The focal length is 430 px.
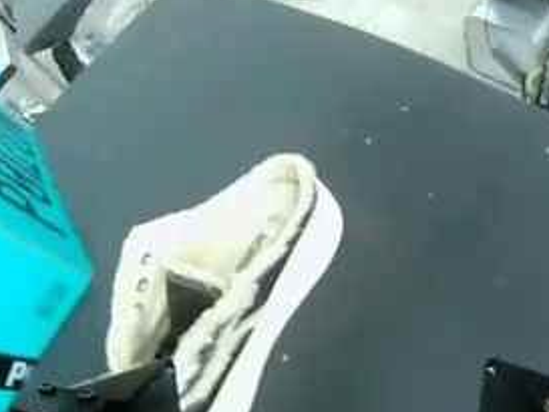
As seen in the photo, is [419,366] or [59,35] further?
[59,35]

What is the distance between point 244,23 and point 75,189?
0.300m

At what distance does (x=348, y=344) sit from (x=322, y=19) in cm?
35.7

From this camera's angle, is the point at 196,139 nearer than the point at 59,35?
Yes

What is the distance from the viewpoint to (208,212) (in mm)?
289

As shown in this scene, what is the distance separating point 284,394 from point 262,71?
32.5 cm

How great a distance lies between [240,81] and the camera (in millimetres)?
453

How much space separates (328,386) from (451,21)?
1456mm

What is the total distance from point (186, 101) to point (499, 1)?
89.7 centimetres

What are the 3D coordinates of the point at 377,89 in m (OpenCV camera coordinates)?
(0.091, -0.106, 0.366)

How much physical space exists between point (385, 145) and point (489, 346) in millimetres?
177

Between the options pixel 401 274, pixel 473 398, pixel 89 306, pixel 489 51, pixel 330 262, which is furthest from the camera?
pixel 489 51

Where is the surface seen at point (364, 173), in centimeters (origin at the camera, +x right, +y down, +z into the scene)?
(7.1, -2.6, 32.9)

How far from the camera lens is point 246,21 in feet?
1.687

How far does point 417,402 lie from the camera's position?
23.5 cm

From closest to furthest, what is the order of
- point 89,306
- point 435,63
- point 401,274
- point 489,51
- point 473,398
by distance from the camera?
point 473,398 → point 401,274 → point 435,63 → point 89,306 → point 489,51

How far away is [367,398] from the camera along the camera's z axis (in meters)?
0.250

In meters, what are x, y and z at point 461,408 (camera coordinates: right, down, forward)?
(0.112, 0.125, 0.221)

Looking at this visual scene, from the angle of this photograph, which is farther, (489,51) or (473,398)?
(489,51)

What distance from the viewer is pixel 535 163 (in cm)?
27.0

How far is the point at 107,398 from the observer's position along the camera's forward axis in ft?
0.250

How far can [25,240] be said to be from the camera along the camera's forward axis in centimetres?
33.5

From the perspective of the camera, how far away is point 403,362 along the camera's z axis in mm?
251
